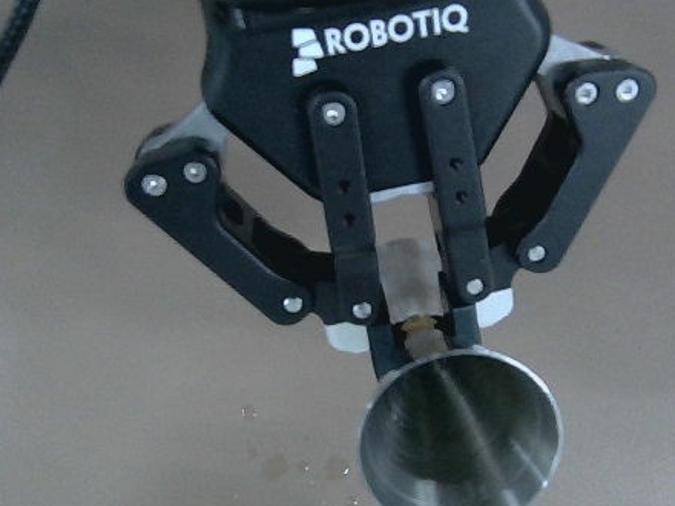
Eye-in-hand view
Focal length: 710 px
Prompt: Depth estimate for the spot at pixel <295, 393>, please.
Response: Its depth is about 36.0 cm.

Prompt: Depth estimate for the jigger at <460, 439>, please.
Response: Its depth is about 19.4 cm.

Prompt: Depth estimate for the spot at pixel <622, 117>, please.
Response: Its depth is about 18.5 cm.

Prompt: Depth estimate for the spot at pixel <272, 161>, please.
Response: Its depth is about 19.0 cm.

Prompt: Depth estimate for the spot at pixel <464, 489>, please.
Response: Its depth is about 18.5 cm.

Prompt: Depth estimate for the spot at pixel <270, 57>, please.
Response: Its depth is about 17.4 cm.

